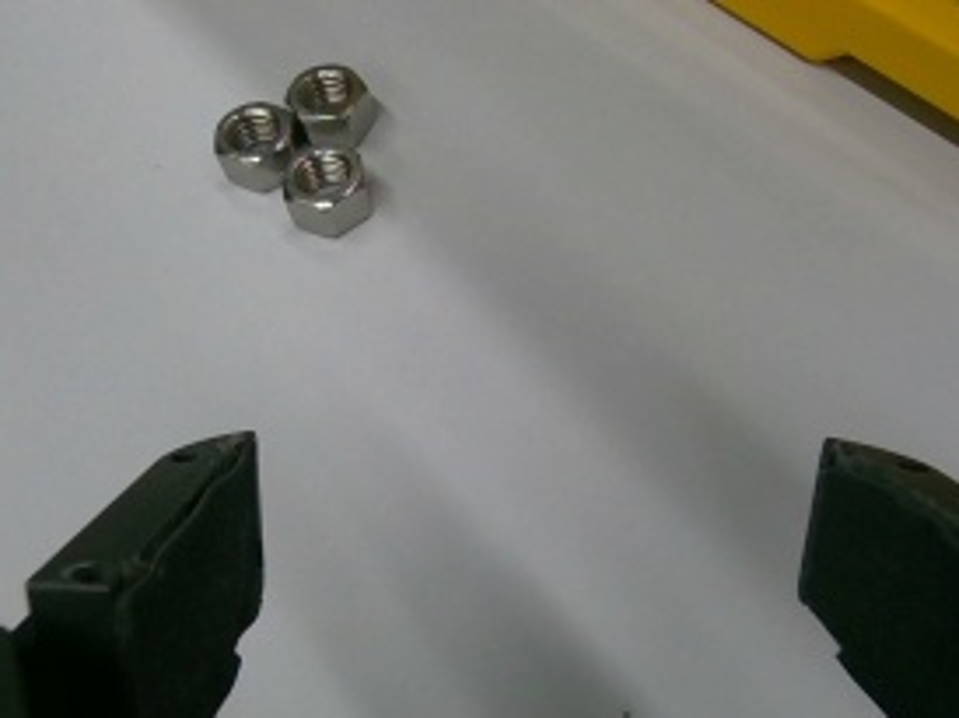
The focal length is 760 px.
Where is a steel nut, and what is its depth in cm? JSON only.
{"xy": [330, 103], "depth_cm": 21.2}
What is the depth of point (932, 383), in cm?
16.8
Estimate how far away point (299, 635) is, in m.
0.156
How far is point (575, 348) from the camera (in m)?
0.177
